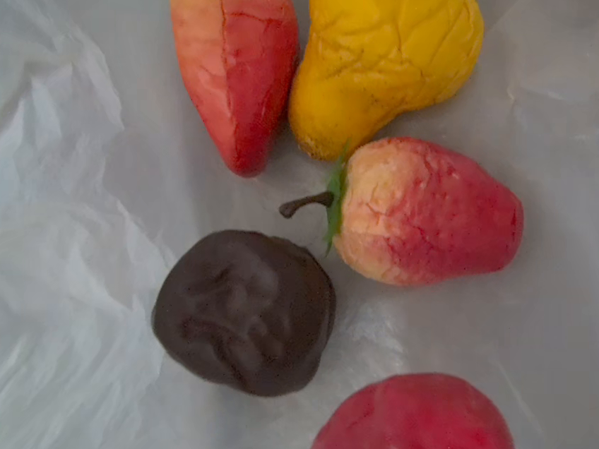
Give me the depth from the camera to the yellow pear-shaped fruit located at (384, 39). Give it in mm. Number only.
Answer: 158
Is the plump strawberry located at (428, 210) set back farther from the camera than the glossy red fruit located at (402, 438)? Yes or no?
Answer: Yes
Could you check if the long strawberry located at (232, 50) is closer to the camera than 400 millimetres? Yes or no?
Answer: Yes
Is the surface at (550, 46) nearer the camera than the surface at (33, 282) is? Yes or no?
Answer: Yes
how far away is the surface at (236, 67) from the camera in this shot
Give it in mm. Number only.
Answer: 178
